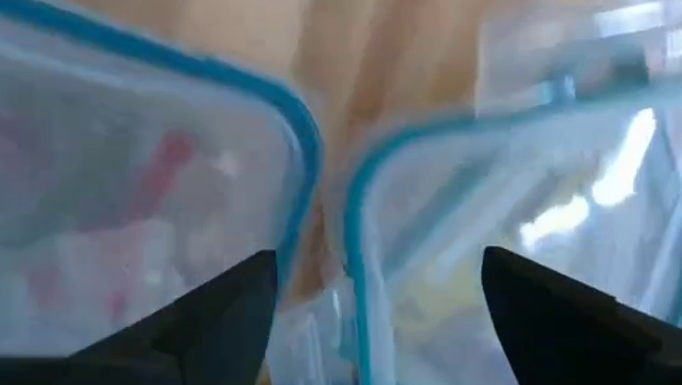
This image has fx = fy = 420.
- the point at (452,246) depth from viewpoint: 270 millimeters
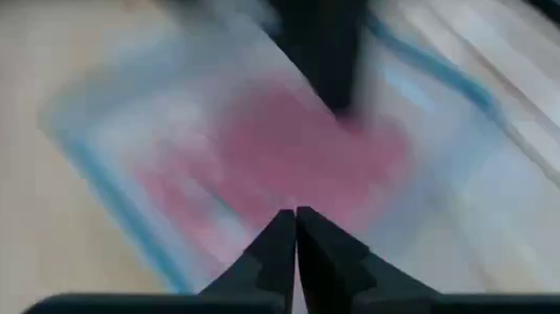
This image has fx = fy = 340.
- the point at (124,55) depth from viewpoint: 341 millimeters
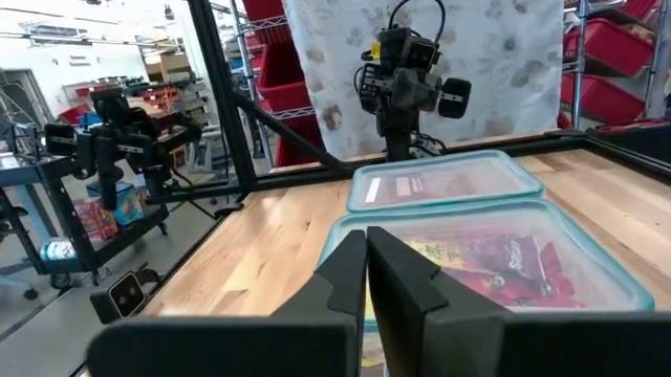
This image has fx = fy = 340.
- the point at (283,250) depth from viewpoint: 511 millimeters
